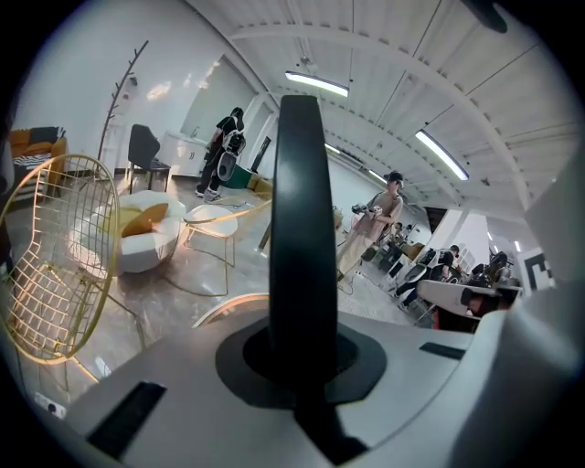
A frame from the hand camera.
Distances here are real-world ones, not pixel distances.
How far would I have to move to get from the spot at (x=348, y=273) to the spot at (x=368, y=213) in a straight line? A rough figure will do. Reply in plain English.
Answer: That's roughly 4 ft.
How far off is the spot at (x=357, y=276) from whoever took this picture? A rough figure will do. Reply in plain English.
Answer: The depth is 8 ft.
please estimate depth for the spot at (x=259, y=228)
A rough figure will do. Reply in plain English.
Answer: That's 7 ft.
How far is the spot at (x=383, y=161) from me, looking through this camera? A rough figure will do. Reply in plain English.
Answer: Depth: 11 ft.
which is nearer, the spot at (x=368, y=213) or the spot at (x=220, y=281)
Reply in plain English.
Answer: Should be the spot at (x=220, y=281).
